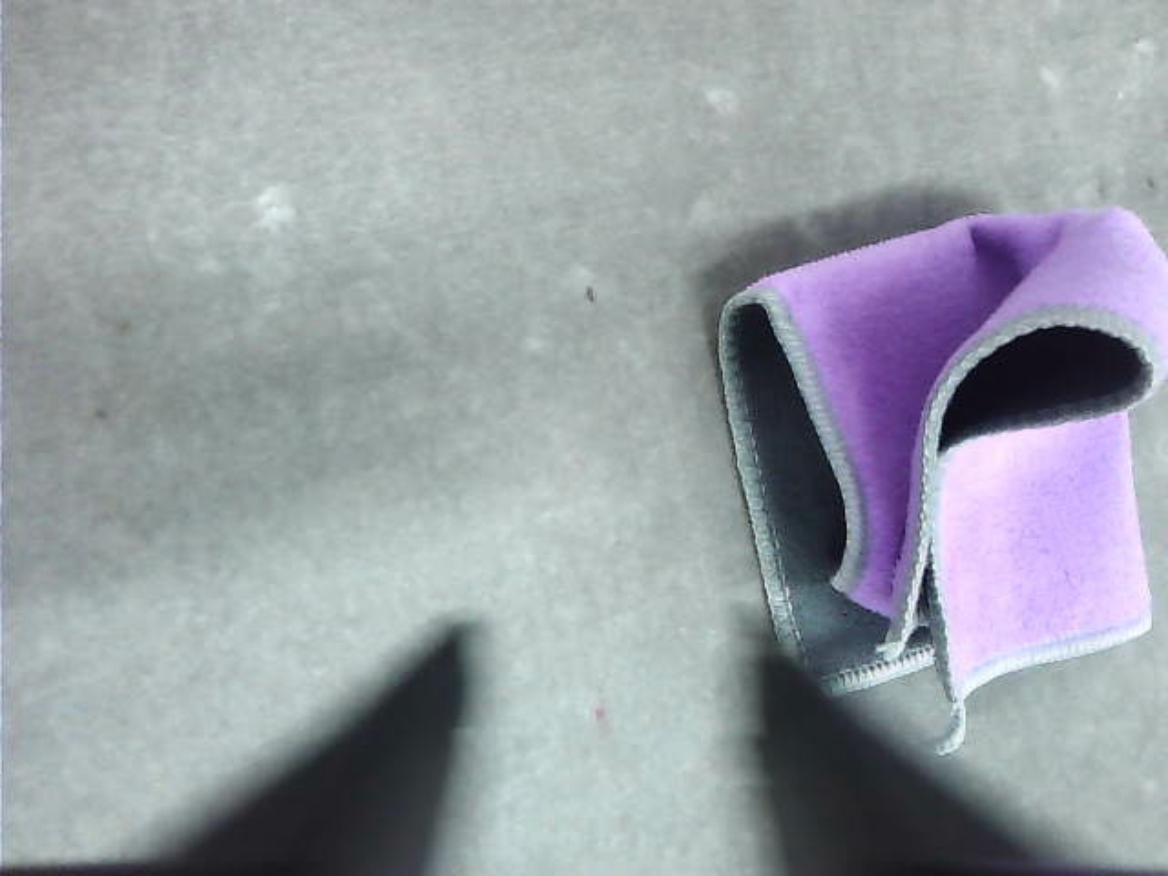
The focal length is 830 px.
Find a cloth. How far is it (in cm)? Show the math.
Location: (955, 557)
Opposite edges: (927, 230), (1009, 669)
Apparent span = sqrt((1009 - 927)^2 + (669 - 230)^2) = 447 px
Real span: about 13.8 cm
Distance from the camera = focal length * real span / apparent span = 830 * 13.8 / 447 = 25.6 cm
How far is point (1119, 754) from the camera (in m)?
0.289
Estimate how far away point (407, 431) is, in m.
0.209
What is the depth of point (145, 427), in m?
0.189
